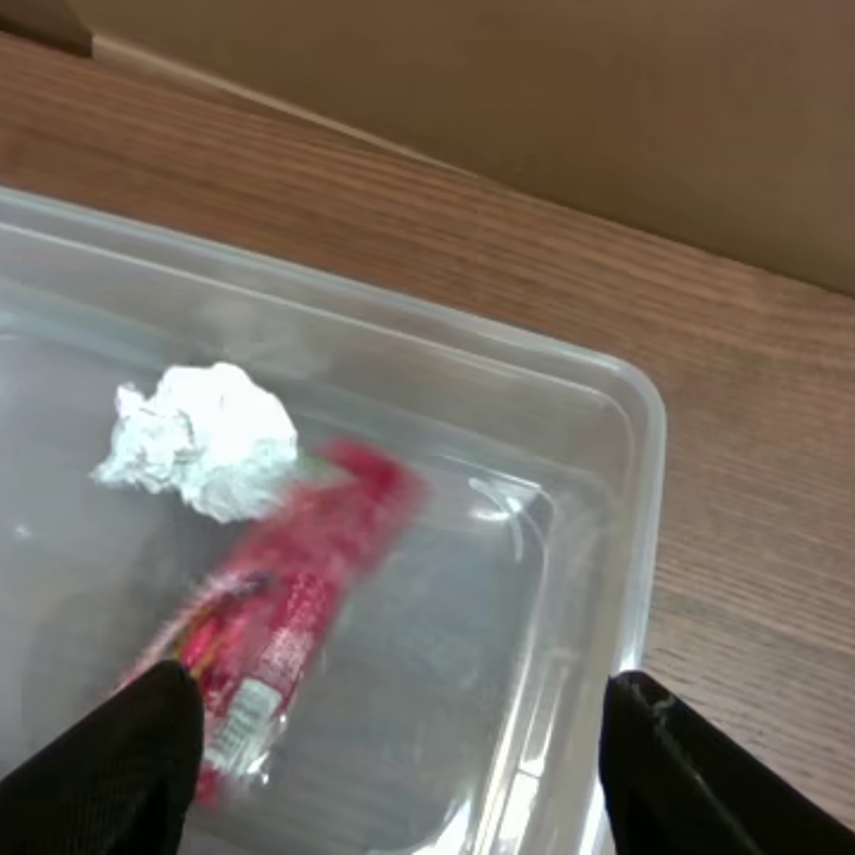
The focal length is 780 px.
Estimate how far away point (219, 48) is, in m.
0.385
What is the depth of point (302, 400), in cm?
33.1
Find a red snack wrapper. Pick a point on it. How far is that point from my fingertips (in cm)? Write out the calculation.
Where the fingertips would meet: pixel (396, 702), depth ≈ 9.5 cm
Red snack wrapper: pixel (245, 632), depth ≈ 28.5 cm
Ahead = object depth - fingertip depth = 28.5 - 9.5 = 19.0 cm
Right of the fingertips ≈ -5.8 cm
Down from the fingertips ≈ 4.1 cm
Total distance = √(ahead² + right² + down²) = √(19.0² + (-5.8)² + 4.1²) = 20.3 cm
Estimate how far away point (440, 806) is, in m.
0.282
